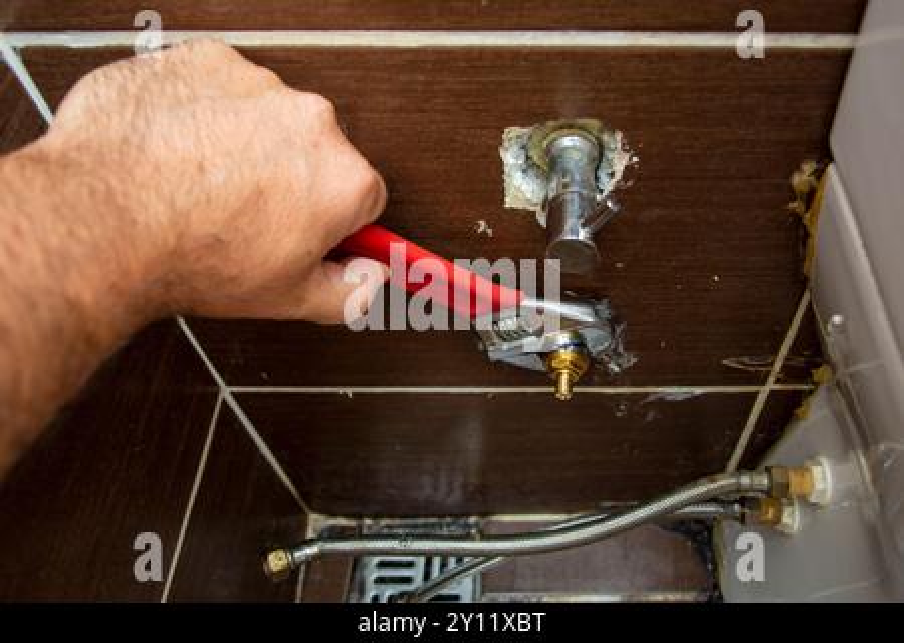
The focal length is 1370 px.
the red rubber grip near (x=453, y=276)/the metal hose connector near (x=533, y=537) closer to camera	the red rubber grip
